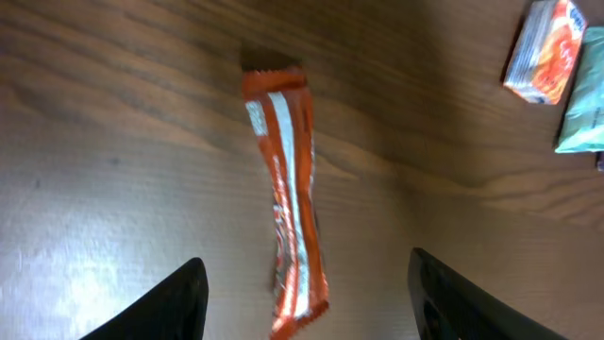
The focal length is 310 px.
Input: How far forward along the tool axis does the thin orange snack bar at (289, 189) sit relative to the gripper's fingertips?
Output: About 4.2 in.
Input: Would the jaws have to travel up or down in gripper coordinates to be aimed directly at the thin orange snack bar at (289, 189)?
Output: Down.
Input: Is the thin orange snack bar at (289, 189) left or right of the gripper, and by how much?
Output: Left by 0.3 in.
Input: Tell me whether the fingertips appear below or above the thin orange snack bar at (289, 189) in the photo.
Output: Below.
